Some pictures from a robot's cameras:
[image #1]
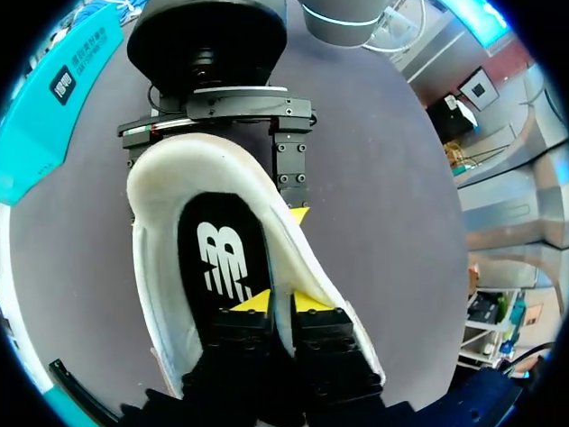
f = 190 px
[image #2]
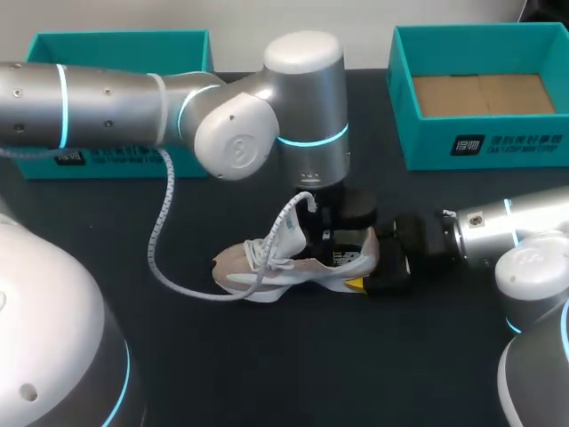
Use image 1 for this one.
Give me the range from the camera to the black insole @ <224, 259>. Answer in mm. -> 118
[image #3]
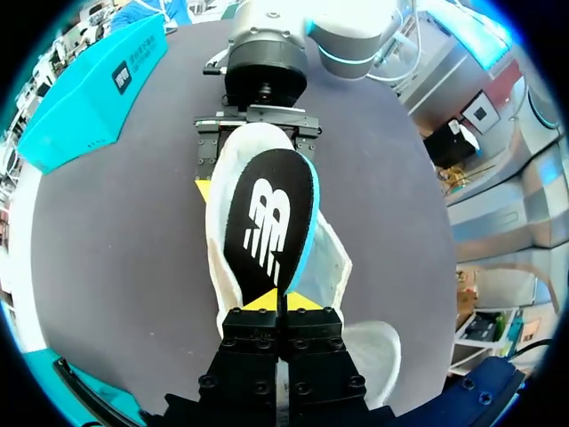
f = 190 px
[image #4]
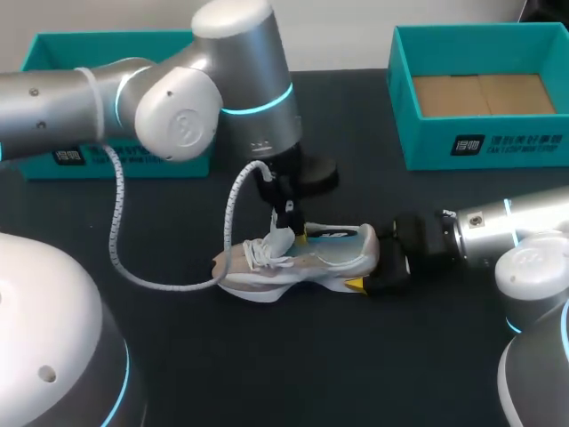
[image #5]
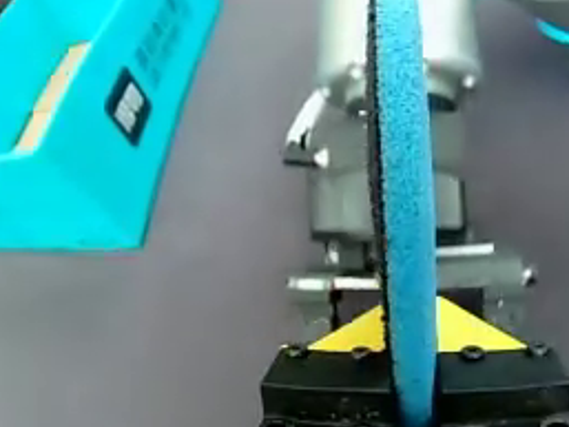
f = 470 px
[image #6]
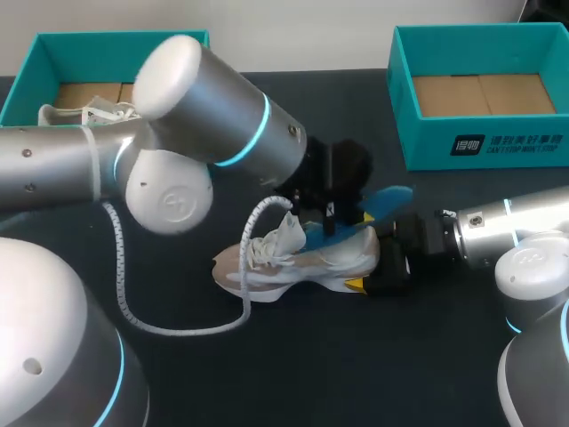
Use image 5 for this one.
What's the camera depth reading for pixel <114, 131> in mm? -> 389
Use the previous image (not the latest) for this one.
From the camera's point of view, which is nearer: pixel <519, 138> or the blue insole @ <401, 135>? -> blue insole @ <401, 135>
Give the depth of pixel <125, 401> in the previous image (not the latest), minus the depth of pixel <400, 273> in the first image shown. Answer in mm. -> 154
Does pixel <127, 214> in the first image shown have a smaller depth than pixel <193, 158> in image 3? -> yep
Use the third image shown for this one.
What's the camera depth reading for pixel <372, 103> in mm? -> 332
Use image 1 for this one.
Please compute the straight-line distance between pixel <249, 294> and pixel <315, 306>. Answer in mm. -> 49
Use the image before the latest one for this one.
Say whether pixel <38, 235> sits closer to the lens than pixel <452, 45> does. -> nope
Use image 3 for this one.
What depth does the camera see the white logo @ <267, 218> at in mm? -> 109
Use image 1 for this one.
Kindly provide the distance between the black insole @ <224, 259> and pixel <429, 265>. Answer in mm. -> 260
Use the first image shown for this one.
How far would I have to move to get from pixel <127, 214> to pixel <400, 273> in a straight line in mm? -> 301
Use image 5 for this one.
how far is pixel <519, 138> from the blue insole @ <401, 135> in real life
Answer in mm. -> 311
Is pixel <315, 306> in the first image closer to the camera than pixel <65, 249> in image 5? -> yep
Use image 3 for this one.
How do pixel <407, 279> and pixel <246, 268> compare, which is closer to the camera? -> pixel <246, 268>
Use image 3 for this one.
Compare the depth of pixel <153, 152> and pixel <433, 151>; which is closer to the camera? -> pixel <153, 152>
